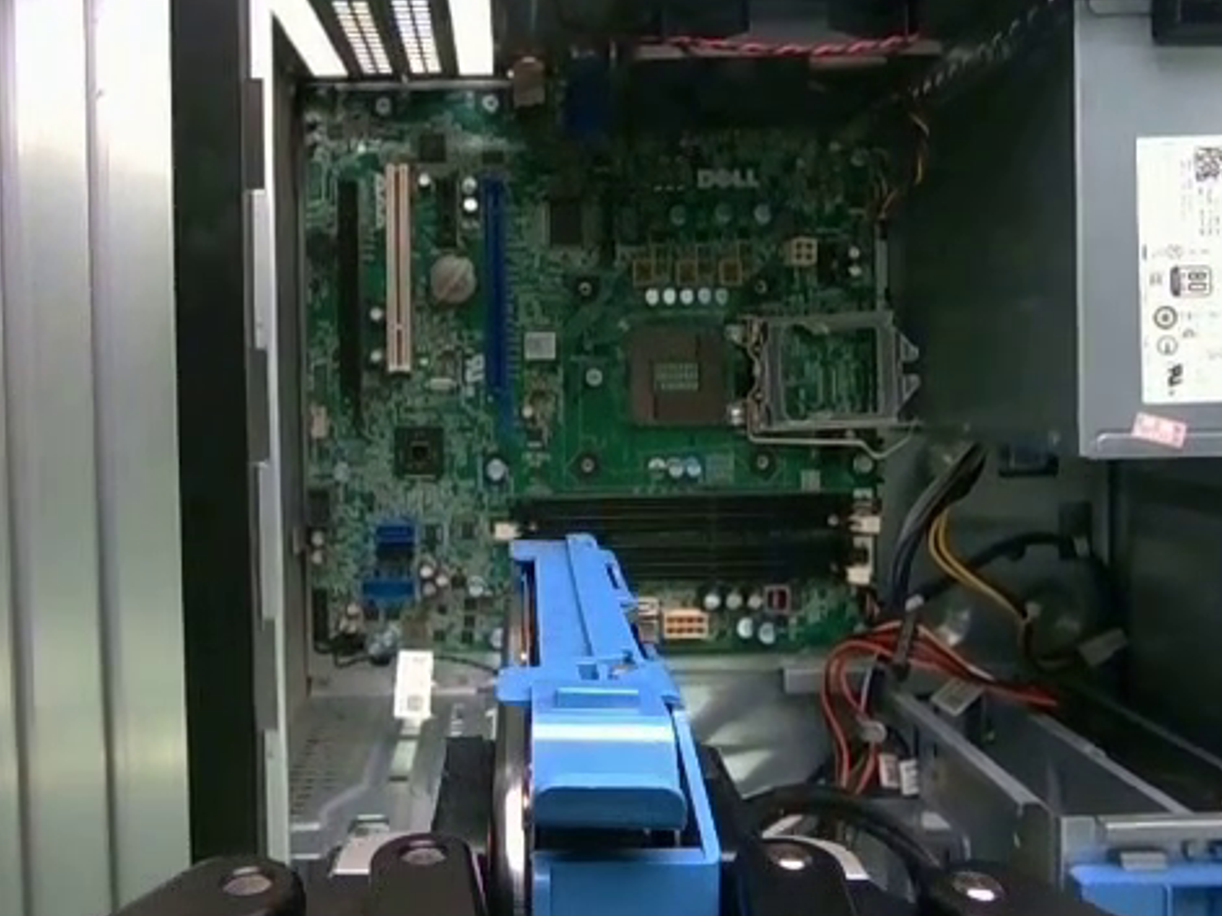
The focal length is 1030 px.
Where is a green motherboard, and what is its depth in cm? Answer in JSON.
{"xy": [621, 341], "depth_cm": 43.5}
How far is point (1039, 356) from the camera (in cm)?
31.8
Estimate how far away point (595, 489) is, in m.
0.437
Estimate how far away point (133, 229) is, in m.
0.453
